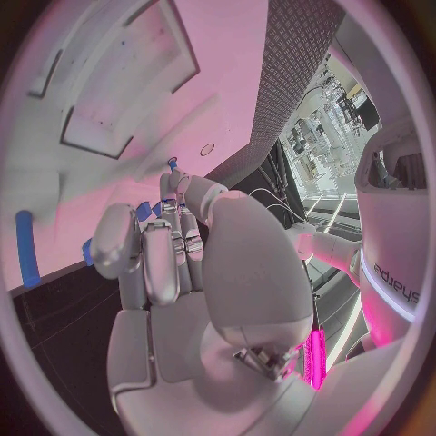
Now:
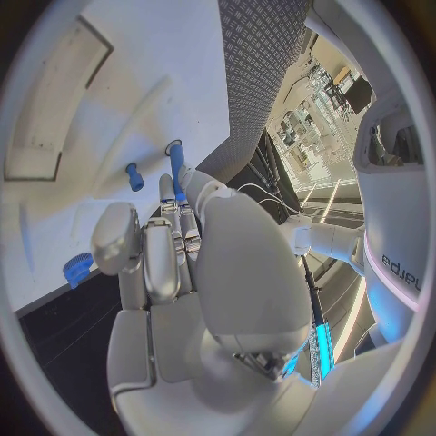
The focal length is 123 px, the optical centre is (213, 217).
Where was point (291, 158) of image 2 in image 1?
[299, 166]
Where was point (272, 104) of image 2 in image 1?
[288, 118]
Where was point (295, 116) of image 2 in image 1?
[307, 125]
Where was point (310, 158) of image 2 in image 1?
[318, 168]
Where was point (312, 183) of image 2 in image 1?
[318, 193]
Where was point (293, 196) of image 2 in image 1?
[299, 204]
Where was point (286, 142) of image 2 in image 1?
[296, 149]
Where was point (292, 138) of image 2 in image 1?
[302, 146]
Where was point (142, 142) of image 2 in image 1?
[186, 141]
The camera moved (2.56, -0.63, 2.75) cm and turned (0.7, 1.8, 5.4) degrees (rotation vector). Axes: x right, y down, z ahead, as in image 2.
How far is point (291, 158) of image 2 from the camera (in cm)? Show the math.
In image 1: (299, 166)
Lens distortion: too large to triangulate
Depth by eye ≈ 313.6 cm
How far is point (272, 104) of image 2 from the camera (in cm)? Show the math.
In image 1: (288, 118)
Lens distortion: too large to triangulate
Depth by eye ≈ 19.3 cm
